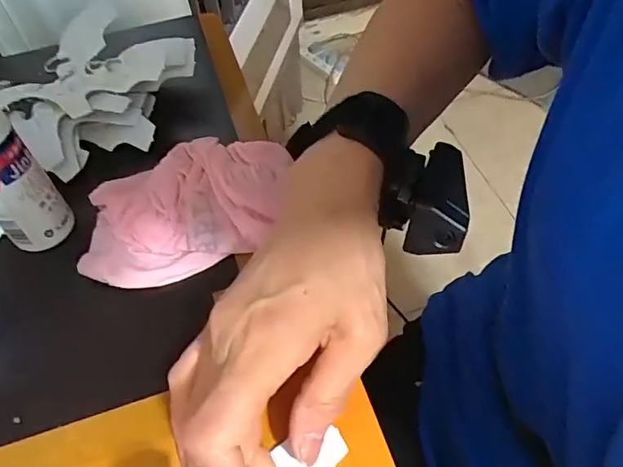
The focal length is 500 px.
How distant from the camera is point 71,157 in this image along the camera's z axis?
34.5cm

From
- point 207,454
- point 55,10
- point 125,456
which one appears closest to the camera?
point 207,454

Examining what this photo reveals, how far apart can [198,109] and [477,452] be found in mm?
343

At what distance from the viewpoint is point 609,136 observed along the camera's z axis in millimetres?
201

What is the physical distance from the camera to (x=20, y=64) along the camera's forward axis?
454 millimetres

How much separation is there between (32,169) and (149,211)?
2.67 inches

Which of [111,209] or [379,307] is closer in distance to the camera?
[379,307]

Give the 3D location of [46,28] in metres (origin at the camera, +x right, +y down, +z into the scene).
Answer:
(-0.312, -0.241, 0.586)

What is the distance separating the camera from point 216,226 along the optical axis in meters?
0.30

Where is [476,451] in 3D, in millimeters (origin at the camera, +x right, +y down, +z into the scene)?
(118, 156, 358)

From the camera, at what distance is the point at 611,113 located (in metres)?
0.20

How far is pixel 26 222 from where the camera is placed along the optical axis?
0.29 m

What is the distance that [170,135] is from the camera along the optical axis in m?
0.41

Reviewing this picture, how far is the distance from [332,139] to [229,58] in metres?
0.34

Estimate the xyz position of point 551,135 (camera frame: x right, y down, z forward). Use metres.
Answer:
(0.114, -0.046, 0.236)

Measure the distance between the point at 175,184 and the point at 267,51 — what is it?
707mm

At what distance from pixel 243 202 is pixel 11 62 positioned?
12.18 inches

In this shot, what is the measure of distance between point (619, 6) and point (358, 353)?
0.570ft

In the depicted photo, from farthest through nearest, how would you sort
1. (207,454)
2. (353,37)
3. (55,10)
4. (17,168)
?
(353,37), (55,10), (17,168), (207,454)

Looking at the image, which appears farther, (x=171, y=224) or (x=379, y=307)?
(x=171, y=224)

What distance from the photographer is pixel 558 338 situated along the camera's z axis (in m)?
0.24

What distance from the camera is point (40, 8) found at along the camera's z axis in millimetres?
562

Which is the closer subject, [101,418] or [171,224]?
[101,418]
